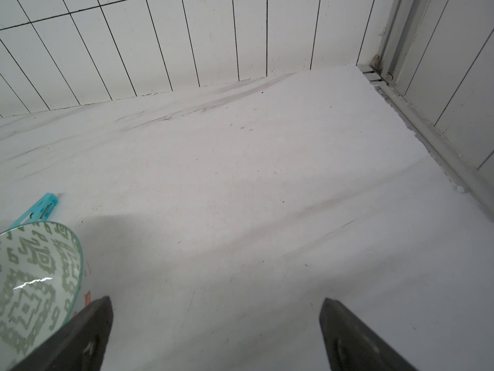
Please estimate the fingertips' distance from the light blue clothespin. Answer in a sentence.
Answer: The fingertips are 25.0 centimetres from the light blue clothespin.
